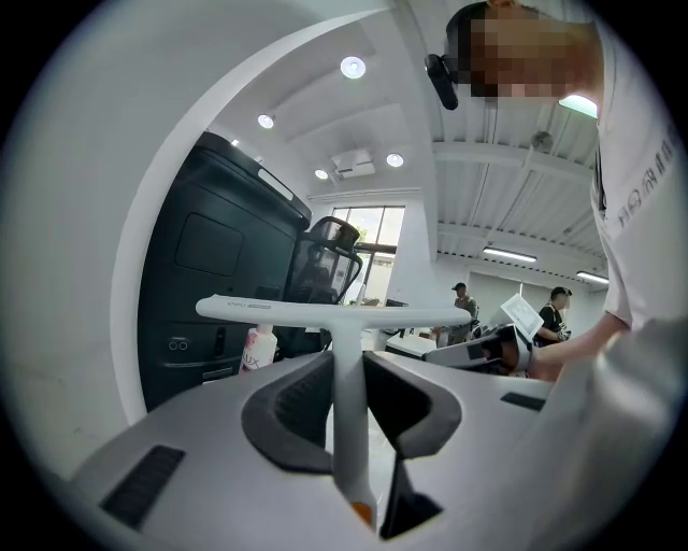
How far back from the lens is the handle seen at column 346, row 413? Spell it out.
nine centimetres

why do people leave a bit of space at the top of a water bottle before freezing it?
Water expands as it freezes, so a full bottle could crack.

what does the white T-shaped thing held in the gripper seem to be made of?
Looks like smooth white plastic.

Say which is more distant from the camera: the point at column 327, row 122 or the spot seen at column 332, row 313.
the point at column 327, row 122

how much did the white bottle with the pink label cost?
Can't tell the price from the photo.

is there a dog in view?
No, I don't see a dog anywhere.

